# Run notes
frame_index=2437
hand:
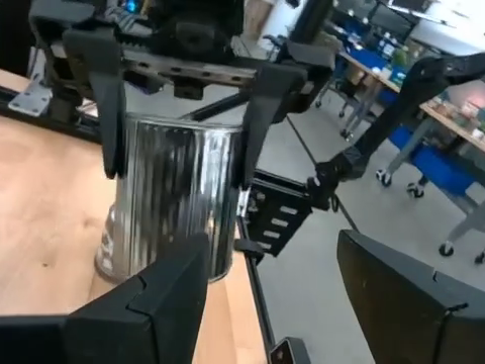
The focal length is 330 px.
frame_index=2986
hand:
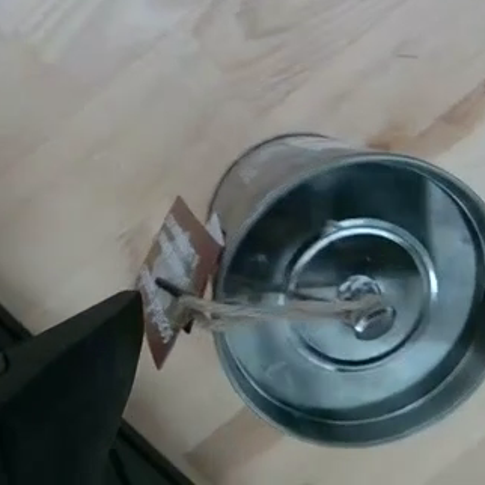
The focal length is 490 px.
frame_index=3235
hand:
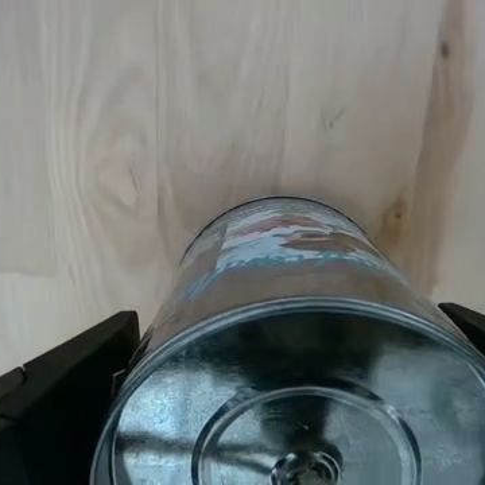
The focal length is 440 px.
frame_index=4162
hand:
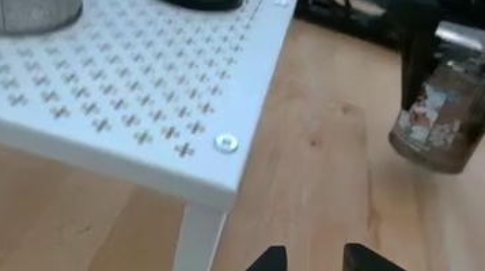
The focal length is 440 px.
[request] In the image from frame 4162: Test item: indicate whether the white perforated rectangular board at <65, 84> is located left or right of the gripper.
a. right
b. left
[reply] b.
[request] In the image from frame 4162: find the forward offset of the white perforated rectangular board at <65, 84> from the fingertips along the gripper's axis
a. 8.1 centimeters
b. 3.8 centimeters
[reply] a.
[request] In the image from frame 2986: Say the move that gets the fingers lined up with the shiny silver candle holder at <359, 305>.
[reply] 1.3 centimeters right / 0.4 centimeters down
